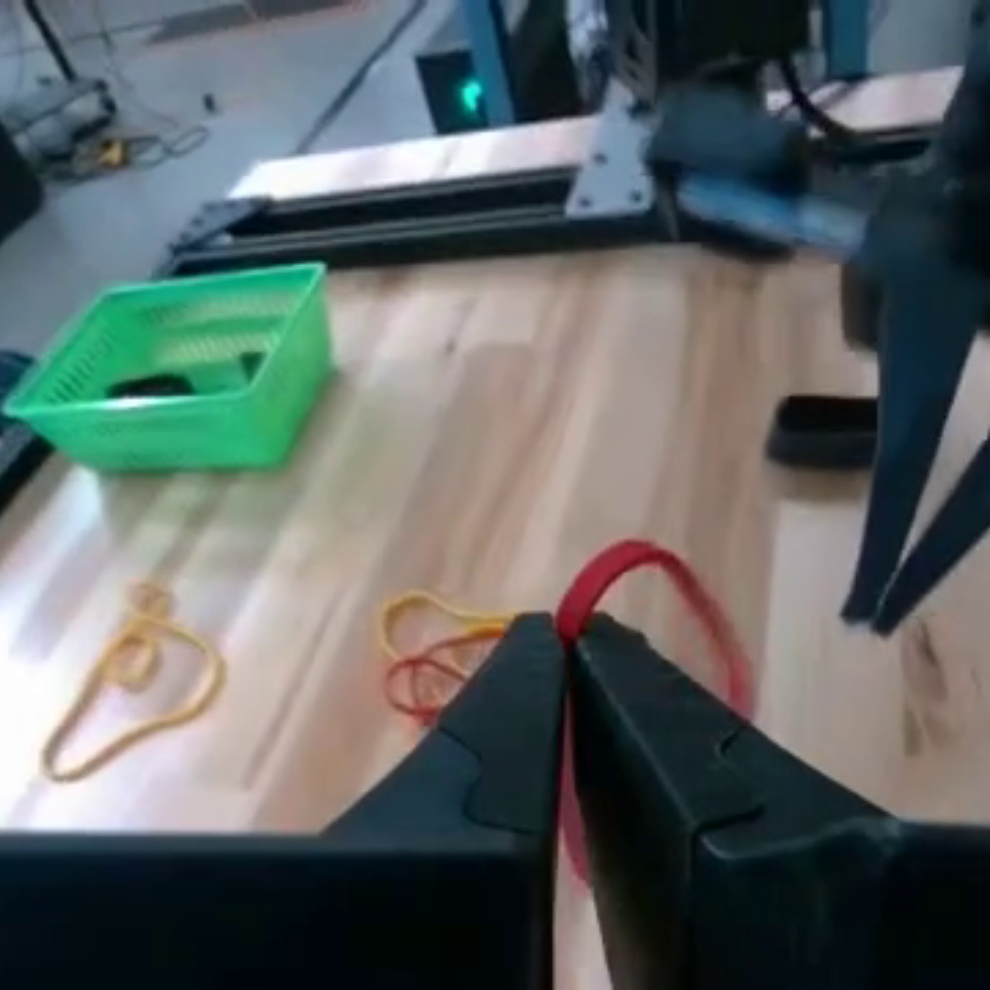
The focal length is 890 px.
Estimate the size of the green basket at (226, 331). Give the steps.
Actual span ≈ 16.5 cm
Edges: (16, 391), (331, 361)
Apparent span = sqrt((331 - 16)^2 + (391 - 361)^2) = 316 px
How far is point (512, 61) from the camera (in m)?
1.588
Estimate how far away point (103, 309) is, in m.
0.516
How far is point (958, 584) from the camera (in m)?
0.312
